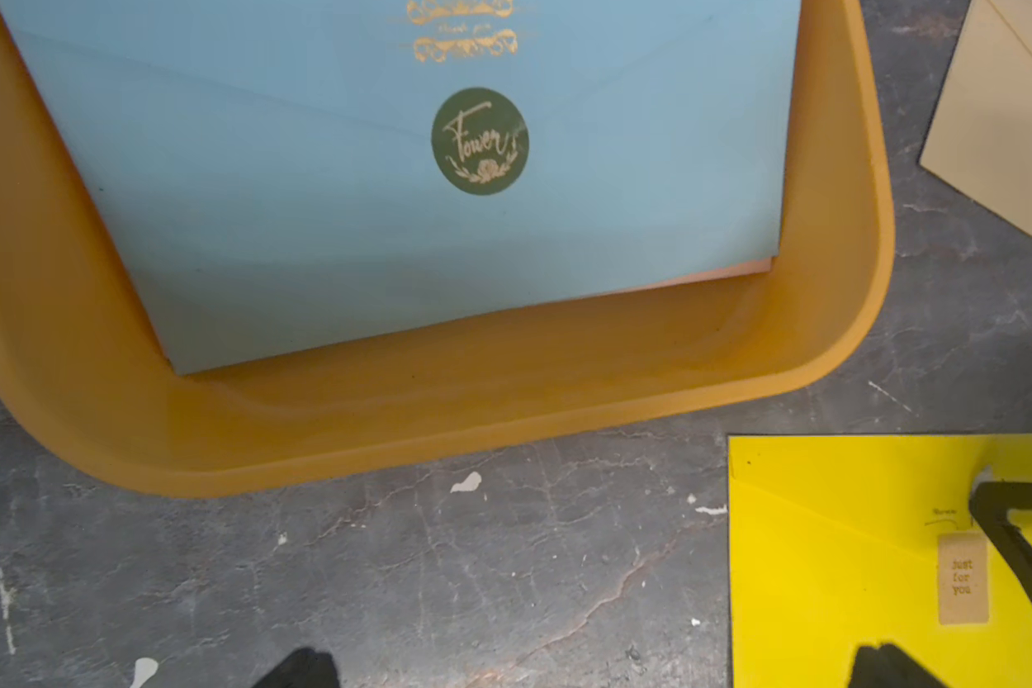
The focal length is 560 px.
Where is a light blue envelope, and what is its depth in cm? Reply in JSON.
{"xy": [253, 64], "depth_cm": 15.0}
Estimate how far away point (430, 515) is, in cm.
20.4
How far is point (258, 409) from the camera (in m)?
0.192
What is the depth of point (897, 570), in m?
0.241
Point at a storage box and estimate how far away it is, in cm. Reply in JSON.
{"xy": [478, 383], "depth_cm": 20.7}
